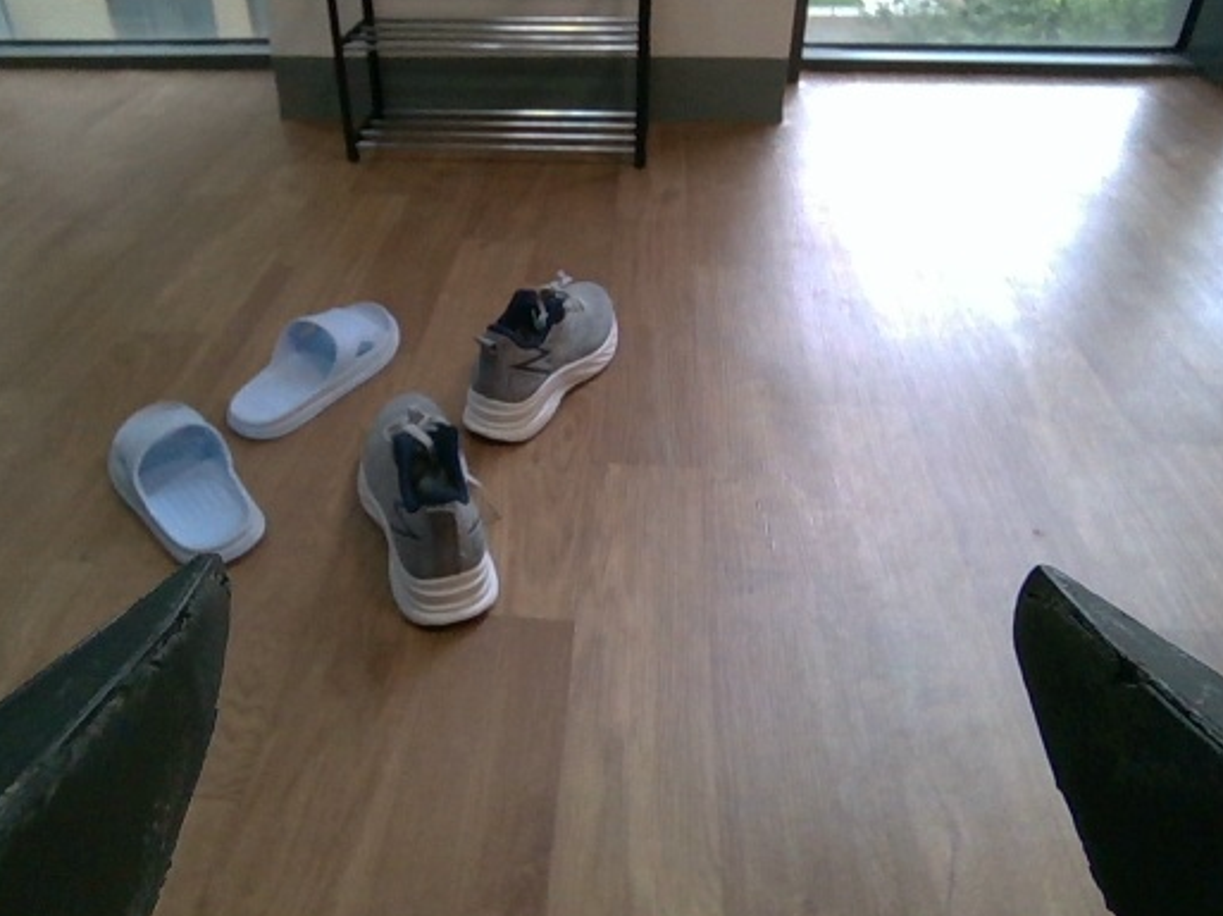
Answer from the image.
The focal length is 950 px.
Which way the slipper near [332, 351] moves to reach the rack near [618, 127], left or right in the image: right.
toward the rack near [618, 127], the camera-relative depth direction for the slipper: farther
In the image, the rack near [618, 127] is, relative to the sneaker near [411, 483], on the right.
